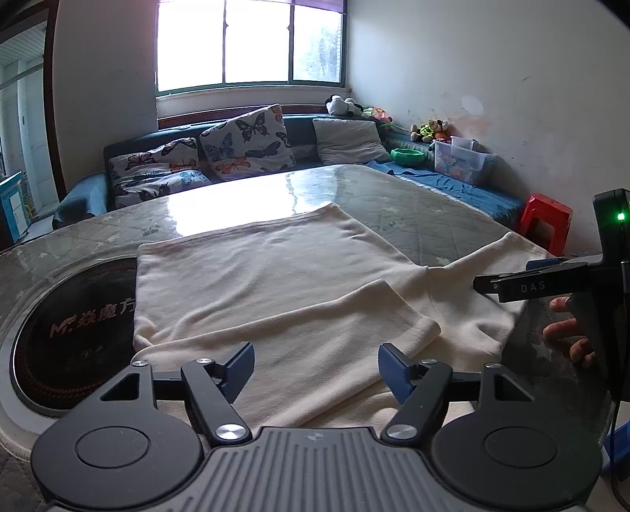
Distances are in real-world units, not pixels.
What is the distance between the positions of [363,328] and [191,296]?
166 mm

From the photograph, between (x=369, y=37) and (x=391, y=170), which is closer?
(x=391, y=170)

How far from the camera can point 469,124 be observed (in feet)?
6.13

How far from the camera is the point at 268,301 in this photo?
0.26 meters

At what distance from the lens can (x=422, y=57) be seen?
76.82 inches

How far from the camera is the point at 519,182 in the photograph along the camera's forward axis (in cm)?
167.4

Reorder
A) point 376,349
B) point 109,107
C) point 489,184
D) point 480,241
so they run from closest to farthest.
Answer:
point 376,349 → point 480,241 → point 109,107 → point 489,184

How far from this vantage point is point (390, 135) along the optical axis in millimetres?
2414

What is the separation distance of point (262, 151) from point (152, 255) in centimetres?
180.9

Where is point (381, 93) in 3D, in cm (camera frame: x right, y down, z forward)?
(67.4, -188.8, 253.7)

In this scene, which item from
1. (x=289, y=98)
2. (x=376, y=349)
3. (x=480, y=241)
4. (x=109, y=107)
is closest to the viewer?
(x=376, y=349)

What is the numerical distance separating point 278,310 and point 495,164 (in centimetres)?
226.6

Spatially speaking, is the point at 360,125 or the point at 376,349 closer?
the point at 376,349

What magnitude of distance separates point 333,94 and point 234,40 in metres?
1.26

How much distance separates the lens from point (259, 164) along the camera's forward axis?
1.91m

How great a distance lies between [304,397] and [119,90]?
7.416ft

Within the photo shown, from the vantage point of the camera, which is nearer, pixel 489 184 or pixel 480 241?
pixel 480 241

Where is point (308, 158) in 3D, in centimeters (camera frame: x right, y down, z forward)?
(-5.5, -94.0, 221.1)

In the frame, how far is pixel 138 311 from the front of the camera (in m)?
0.24

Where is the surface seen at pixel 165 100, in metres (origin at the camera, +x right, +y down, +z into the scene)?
(-1.354, -1.584, 2.031)

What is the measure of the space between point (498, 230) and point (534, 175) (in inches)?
70.04

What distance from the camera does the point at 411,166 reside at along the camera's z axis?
208.5 centimetres

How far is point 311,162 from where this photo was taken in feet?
7.05
